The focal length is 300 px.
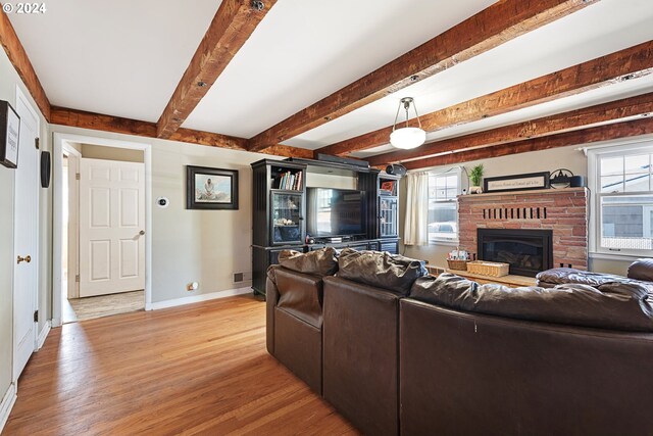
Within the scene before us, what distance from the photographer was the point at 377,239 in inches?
216

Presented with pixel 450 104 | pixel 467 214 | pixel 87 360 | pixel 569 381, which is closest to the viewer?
pixel 569 381

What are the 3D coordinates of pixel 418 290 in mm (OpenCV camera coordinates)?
(435, 341, 1427)

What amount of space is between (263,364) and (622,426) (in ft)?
7.03

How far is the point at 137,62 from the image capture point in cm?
238

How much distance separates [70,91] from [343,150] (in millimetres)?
3425

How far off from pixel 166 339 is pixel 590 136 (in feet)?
18.5

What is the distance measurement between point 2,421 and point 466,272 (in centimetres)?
497

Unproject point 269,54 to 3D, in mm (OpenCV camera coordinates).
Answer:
(-421, -1213, 2252)

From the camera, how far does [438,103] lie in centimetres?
329

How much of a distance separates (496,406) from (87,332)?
3694 mm

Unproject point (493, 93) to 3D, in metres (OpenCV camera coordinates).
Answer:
(1.68, -1.25, 3.05)

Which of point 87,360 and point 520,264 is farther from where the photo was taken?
point 520,264

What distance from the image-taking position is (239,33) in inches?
66.7

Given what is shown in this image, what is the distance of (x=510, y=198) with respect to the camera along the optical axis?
4684 mm

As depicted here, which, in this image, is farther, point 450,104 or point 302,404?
point 450,104

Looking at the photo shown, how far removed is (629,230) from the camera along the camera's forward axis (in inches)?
153

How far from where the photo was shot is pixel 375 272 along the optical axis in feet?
5.35

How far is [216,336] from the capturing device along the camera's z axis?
3.01 meters

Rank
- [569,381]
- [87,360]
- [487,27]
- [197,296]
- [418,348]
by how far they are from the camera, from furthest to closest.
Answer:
[197,296], [87,360], [487,27], [418,348], [569,381]

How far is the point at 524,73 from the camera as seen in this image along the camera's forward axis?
8.53 ft

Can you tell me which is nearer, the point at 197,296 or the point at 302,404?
the point at 302,404

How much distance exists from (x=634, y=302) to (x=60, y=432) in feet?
8.90
